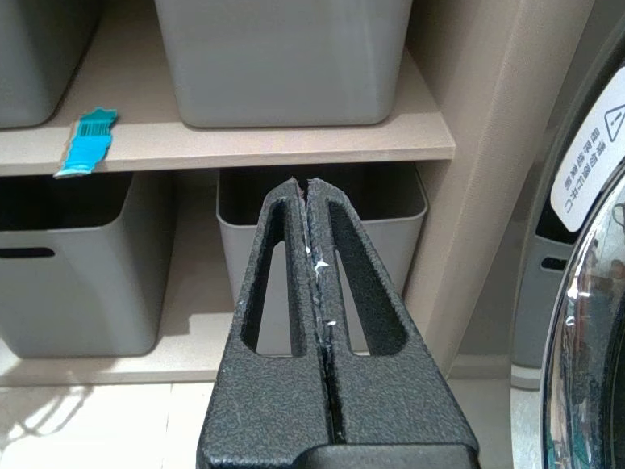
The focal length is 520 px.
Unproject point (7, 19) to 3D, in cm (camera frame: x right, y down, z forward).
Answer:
(-30.1, -21.2, 47.9)

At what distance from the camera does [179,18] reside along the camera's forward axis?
0.472 m

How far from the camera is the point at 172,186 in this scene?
99.7cm

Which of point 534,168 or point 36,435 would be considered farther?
point 36,435

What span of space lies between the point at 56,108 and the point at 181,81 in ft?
0.604

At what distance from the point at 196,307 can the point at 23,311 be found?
0.282 m

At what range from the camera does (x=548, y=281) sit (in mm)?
381

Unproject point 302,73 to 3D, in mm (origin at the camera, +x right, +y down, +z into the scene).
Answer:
(-11, -162, 521)

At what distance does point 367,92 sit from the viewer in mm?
544

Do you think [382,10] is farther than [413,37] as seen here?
No

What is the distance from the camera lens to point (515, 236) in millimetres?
495

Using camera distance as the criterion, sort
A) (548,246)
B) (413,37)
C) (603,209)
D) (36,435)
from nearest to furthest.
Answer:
(603,209) < (548,246) < (413,37) < (36,435)

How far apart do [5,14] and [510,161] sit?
0.508 metres

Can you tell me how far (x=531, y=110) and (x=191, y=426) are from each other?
2.119 ft

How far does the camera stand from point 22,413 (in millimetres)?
799

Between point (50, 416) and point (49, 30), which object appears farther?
point (50, 416)

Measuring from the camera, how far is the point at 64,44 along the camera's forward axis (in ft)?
1.956

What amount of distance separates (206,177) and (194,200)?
57mm

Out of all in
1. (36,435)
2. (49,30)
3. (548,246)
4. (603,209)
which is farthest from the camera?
(36,435)

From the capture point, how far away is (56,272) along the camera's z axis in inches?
26.24

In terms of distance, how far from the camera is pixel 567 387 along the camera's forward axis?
0.370m

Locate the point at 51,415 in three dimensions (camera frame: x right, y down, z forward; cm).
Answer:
(-41.5, 28.7, 80.2)

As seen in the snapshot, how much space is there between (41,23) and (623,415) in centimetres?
63.0
